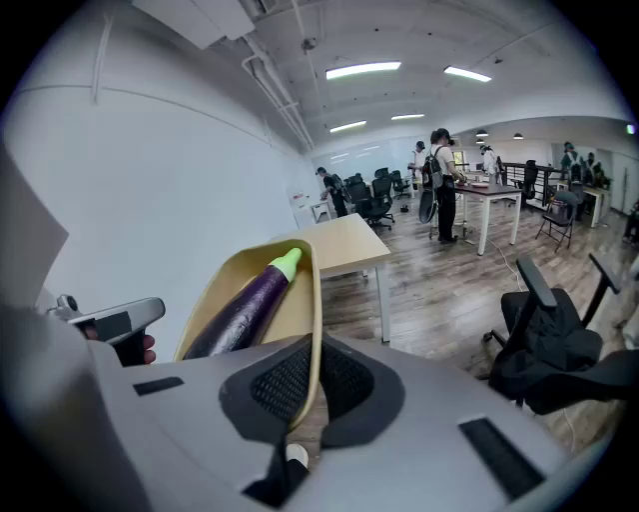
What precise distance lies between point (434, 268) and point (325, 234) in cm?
127.3

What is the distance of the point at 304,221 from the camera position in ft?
8.738

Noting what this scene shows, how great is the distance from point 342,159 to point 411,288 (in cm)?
494.5

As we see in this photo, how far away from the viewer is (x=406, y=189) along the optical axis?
15.546 feet

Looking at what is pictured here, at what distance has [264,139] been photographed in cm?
192.5

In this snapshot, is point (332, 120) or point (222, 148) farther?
point (332, 120)

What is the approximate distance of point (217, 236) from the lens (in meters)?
0.923

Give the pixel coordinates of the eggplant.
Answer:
(245,305)

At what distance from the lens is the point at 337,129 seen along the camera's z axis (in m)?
3.860

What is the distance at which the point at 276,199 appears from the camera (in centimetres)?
200.8

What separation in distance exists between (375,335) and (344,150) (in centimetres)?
545.4

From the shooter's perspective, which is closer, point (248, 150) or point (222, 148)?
point (222, 148)

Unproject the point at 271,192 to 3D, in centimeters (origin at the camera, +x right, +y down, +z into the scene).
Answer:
(-65.8, -86.6, 189.7)

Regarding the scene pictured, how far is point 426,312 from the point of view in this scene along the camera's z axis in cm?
101.7

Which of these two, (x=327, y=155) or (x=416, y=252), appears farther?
(x=327, y=155)

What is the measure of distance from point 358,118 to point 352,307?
5.642 meters

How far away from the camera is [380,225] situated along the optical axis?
281.8 cm

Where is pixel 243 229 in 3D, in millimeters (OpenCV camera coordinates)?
(-666, -235, 1218)
